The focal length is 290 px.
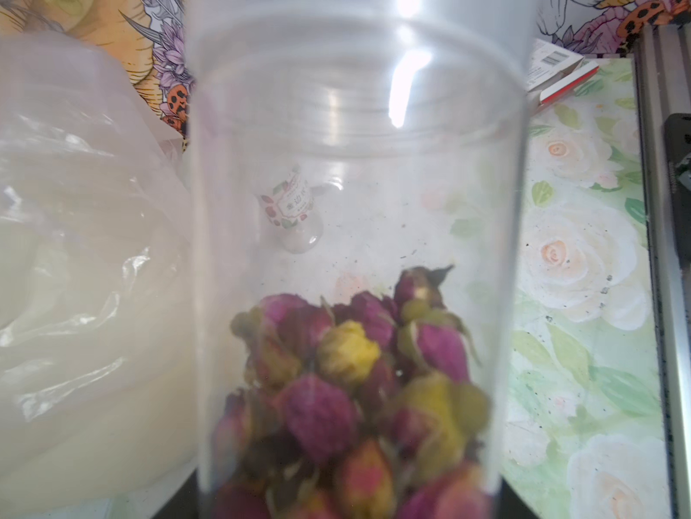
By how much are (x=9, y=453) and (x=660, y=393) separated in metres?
0.420

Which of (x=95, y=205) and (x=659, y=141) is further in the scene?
(x=659, y=141)

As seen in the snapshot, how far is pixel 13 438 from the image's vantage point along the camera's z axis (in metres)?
0.121

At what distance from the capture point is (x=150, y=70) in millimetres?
514

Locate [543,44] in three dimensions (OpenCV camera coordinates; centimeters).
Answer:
(29.4, -29.9, 42.1)

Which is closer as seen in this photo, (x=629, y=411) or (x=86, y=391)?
(x=86, y=391)

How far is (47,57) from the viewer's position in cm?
14.6

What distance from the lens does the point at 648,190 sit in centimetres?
32.4

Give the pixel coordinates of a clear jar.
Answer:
(355, 201)

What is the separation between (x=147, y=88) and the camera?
51.7 centimetres

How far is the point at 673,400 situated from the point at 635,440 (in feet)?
0.155

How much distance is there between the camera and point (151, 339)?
14.0cm

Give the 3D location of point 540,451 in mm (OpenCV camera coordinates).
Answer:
(158, 145, 238)

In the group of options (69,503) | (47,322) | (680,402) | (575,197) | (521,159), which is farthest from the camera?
(521,159)

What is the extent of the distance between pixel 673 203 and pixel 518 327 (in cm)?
21.8

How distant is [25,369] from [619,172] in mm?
521

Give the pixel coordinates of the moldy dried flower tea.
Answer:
[355, 382]

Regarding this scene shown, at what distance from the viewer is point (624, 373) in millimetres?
250

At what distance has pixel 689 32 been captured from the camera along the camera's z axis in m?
0.427
